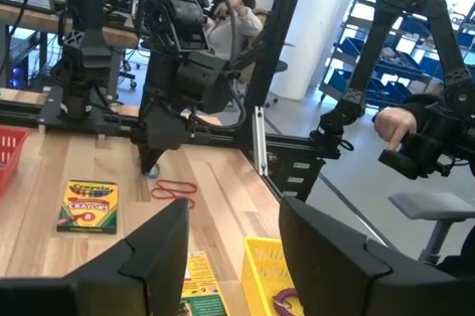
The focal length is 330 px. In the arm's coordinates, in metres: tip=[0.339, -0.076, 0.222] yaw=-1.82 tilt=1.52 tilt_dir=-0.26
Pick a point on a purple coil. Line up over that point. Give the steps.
Purple coil: pixel (281, 294)
Spot straight below the gripper: below the picture
Gap right in the picture: about 0.126 m
Gap up in the picture: about 0.193 m
Picture right, in the arm's axes = (cos(yaw), sin(yaw)) = (cos(-1.82), sin(-1.82)) = (-0.247, -0.969)
Picture up, in the arm's axes = (-sin(yaw), cos(yaw)) = (0.969, -0.247)
Move = gap right * picture right + gap up * picture up = 0.126 * (-0.247, -0.969) + 0.193 * (0.969, -0.247) = (0.156, -0.170) m
Goal = tip + move = (0.339, -0.076) + (0.156, -0.170) = (0.495, -0.246) m
Length of the move = sqrt(0.156^2 + (-0.170)^2) = 0.231 m
Already lined up (within 0.02 m)? 0.231 >= 0.02, so no
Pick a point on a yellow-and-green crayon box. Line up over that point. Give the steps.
Yellow-and-green crayon box: pixel (89, 206)
Spot straight below the gripper: below the picture
Gap right in the picture: about -0.128 m
Gap up in the picture: about 0.278 m
Picture right, in the arm's axes = (cos(yaw), sin(yaw)) = (cos(-1.82), sin(-1.82)) = (-0.247, -0.969)
Picture up, in the arm's axes = (-sin(yaw), cos(yaw)) = (0.969, -0.247)
Move = gap right * picture right + gap up * picture up = -0.128 * (-0.247, -0.969) + 0.278 * (0.969, -0.247) = (0.301, 0.055) m
Goal = tip + move = (0.339, -0.076) + (0.301, 0.055) = (0.640, -0.021) m
Length of the move = sqrt(0.301^2 + 0.055^2) = 0.306 m
Already lined up (within 0.02 m)? 0.306 >= 0.02, so no
